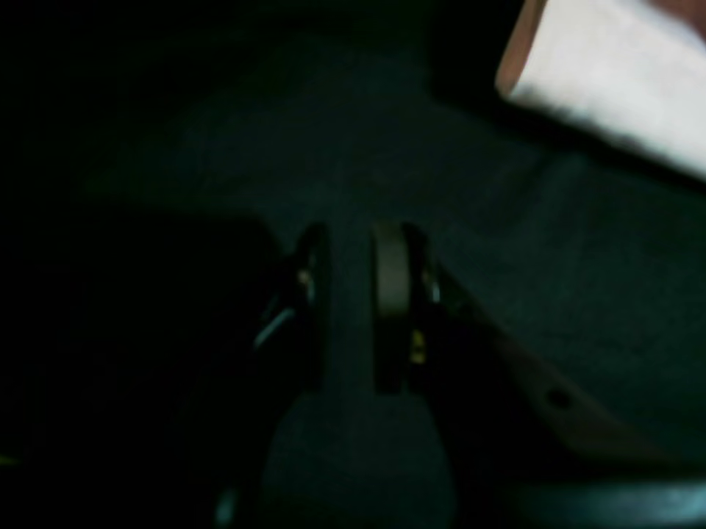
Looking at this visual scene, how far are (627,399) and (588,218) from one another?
0.238ft

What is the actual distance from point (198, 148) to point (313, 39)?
65 mm

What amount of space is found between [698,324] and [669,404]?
34 mm

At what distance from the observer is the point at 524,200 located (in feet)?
0.520

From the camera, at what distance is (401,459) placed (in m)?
0.154

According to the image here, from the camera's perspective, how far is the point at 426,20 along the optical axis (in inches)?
6.42

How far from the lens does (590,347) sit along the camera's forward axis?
0.155m

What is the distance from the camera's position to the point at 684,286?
0.511ft

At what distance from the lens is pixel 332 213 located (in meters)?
0.160

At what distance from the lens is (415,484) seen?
0.153m

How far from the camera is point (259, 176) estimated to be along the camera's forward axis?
162 mm

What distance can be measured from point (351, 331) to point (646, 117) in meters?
0.140

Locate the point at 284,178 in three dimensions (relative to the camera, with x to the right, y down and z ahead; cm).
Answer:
(-2.8, -3.5, 16.1)

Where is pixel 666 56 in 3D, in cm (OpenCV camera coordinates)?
(12.5, -8.3, 15.6)

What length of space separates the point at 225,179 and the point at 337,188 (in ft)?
0.149

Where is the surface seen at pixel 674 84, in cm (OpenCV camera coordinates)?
(12.7, -7.1, 15.4)

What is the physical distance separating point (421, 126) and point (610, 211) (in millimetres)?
83

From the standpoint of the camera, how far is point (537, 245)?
0.517ft
